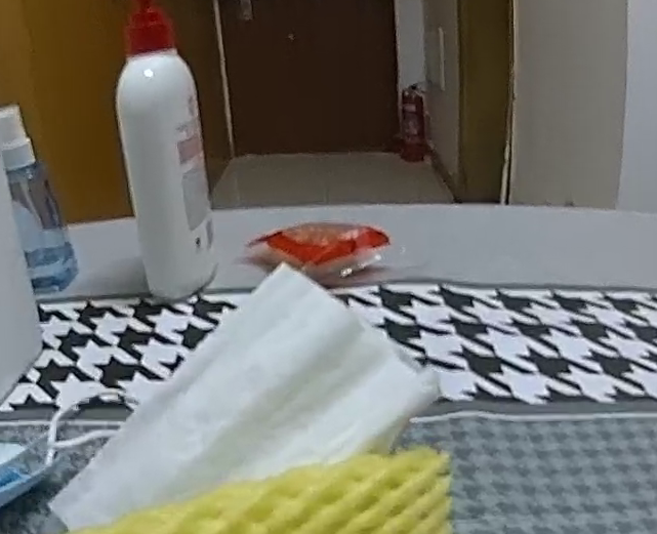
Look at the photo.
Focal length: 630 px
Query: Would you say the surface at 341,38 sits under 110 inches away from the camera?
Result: No.
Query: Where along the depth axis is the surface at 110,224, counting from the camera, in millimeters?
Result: Roughly 508 millimeters from the viewpoint.
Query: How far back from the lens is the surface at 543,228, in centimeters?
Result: I'd estimate 47 centimeters.
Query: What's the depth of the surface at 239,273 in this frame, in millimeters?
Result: Looks like 401 millimeters.
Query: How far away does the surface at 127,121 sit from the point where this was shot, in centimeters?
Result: It's roughly 33 centimeters from the lens.
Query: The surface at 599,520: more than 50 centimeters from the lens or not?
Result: No.
